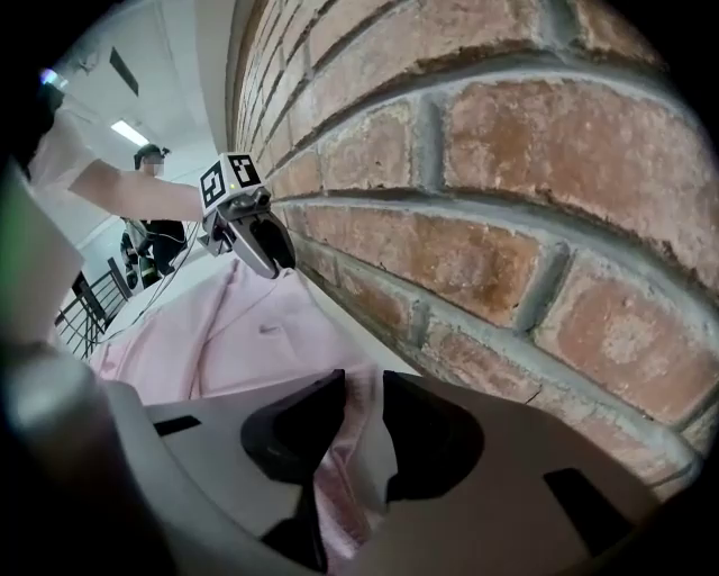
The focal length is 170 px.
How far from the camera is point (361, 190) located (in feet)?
0.344

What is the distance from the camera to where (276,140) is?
182 millimetres

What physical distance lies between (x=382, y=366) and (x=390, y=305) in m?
0.048

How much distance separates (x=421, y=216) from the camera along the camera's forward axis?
0.079m

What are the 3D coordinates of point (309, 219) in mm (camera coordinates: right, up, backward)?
(-67, 89, -200)

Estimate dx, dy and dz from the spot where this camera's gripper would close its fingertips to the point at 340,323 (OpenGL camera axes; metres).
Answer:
(-0.014, 0.021, -0.056)

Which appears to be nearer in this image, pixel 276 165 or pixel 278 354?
pixel 278 354

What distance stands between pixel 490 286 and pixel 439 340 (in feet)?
0.173

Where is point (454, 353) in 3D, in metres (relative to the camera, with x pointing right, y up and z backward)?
(0.059, -0.040, -0.097)

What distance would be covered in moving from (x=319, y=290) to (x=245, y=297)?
11.1 cm

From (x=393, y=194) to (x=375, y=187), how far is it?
1.5 cm

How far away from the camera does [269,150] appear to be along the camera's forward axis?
0.226 m

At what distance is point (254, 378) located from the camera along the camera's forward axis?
109 millimetres

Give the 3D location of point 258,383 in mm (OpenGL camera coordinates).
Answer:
(-82, -74, -113)

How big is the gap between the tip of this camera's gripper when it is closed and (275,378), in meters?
0.064

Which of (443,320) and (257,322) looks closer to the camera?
(443,320)

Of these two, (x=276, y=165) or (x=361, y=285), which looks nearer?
(x=361, y=285)

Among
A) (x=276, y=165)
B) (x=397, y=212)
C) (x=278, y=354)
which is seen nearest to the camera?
(x=397, y=212)

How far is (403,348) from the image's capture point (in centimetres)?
13.9

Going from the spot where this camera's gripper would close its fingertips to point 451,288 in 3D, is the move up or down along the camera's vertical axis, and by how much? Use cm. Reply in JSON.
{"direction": "up", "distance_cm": 5.4}

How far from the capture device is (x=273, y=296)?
209mm

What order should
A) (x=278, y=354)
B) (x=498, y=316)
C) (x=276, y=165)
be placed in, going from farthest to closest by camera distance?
(x=276, y=165) → (x=278, y=354) → (x=498, y=316)

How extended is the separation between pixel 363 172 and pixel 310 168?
0.278 feet

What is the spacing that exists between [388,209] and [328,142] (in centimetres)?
8.0

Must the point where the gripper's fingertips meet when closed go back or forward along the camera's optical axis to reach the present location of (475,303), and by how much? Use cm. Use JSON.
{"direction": "back", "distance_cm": 3.3}

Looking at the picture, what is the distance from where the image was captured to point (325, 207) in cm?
15.5

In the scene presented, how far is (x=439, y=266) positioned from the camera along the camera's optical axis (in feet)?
0.271
